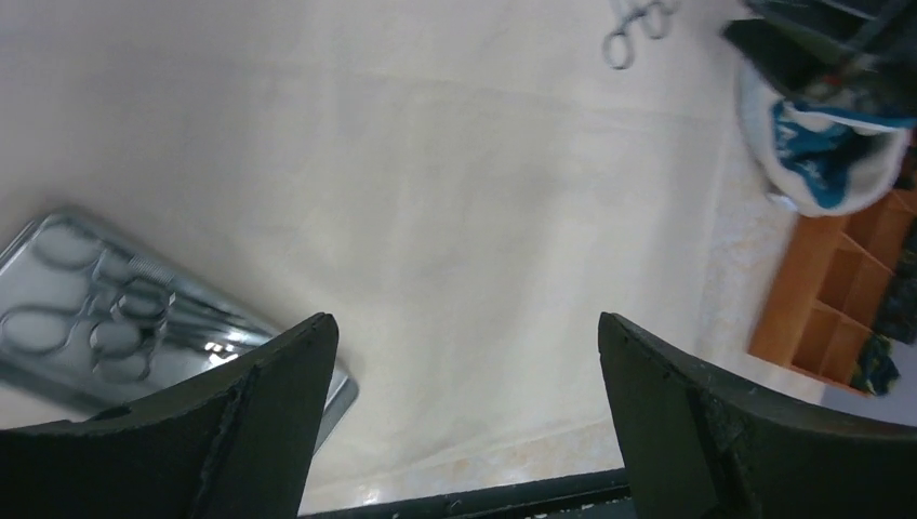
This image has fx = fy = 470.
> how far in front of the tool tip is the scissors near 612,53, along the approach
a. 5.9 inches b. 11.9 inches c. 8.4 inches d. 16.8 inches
b
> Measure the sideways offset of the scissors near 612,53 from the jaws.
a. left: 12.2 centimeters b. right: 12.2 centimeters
b
